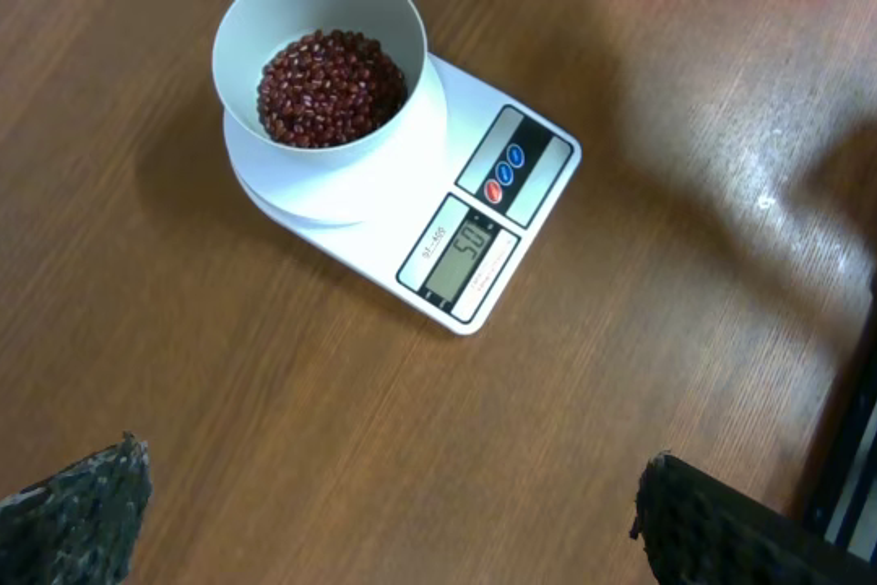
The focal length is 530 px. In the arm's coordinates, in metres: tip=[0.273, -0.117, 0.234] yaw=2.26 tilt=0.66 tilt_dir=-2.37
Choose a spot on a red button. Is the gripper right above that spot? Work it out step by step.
Red button: at (492, 189)
Where the gripper would land: (425, 425)
Gap right in the image ~ 0.044 m
Gap up in the image ~ 0.151 m
Image right, in the arm's axes = (cos(yaw), sin(yaw)) = (cos(2.26), sin(2.26)) = (-0.636, 0.772)
Image up, in the arm's axes = (-sin(yaw), cos(yaw)) = (-0.772, -0.636)
Move = gap right * image right + gap up * image up = 0.044 * (-0.636, 0.772) + 0.151 * (-0.772, -0.636) = (-0.145, -0.062) m
Goal = tip + move = (0.273, -0.117) + (-0.145, -0.062) = (0.128, -0.179) m
Distance to move = sqrt((-0.145)**2 + (-0.062)**2) = 0.158 m
Lined up (within 0.02 m)? 0.158 >= 0.02, so no
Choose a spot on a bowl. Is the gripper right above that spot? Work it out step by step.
Bowl: at (265, 23)
Where the gripper would land: (425, 425)
Gap right in the image ~ -0.096 m
Gap up in the image ~ 0.239 m
Image right, in the arm's axes = (cos(yaw), sin(yaw)) = (cos(2.26), sin(2.26)) = (-0.636, 0.772)
Image up, in the arm's axes = (-sin(yaw), cos(yaw)) = (-0.772, -0.636)
Move = gap right * image right + gap up * image up = -0.096 * (-0.636, 0.772) + 0.239 * (-0.772, -0.636) = (-0.123, -0.226) m
Goal = tip + move = (0.273, -0.117) + (-0.123, -0.226) = (0.150, -0.343) m
Distance to move = sqrt((-0.123)**2 + (-0.226)**2) = 0.257 m
Lined up (within 0.02 m)? 0.257 >= 0.02, so no
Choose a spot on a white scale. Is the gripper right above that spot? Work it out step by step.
White scale: at (427, 213)
Where the gripper would land: (425, 425)
Gap right in the image ~ 0.001 m
Gap up in the image ~ 0.132 m
Image right, in the arm's axes = (cos(yaw), sin(yaw)) = (cos(2.26), sin(2.26)) = (-0.636, 0.772)
Image up, in the arm's axes = (-sin(yaw), cos(yaw)) = (-0.772, -0.636)
Move = gap right * image right + gap up * image up = 0.001 * (-0.636, 0.772) + 0.132 * (-0.772, -0.636) = (-0.103, -0.083) m
Goal = tip + move = (0.273, -0.117) + (-0.103, -0.083) = (0.170, -0.200) m
Distance to move = sqrt((-0.103)**2 + (-0.083)**2) = 0.132 m
Lined up (within 0.02 m)? 0.132 >= 0.02, so no
